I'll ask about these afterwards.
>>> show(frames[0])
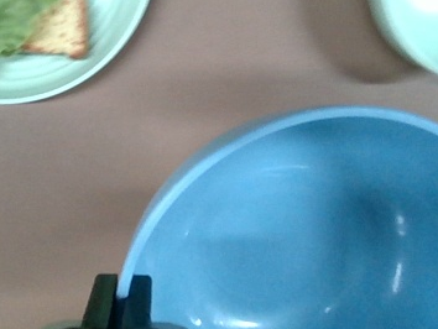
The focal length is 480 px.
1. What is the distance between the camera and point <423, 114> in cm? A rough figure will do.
37
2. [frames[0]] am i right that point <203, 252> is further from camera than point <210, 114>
No.
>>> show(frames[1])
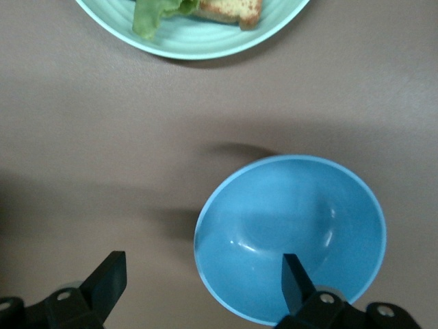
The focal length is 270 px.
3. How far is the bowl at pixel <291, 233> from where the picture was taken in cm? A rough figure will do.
24
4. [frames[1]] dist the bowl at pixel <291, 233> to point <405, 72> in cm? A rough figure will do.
16
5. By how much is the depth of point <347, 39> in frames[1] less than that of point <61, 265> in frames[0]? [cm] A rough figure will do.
14
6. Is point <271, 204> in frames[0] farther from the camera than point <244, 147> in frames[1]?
No.
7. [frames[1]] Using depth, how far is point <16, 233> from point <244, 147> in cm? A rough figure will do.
23
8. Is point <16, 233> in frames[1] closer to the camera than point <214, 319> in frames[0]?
No.
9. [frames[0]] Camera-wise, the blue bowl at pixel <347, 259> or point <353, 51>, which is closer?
blue bowl at pixel <347, 259>
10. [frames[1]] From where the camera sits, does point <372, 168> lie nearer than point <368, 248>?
No.
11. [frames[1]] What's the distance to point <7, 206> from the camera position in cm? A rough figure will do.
24
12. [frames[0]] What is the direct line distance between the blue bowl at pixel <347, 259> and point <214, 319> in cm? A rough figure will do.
6
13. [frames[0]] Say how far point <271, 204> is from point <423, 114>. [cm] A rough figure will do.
23
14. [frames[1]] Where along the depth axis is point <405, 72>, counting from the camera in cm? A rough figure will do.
21
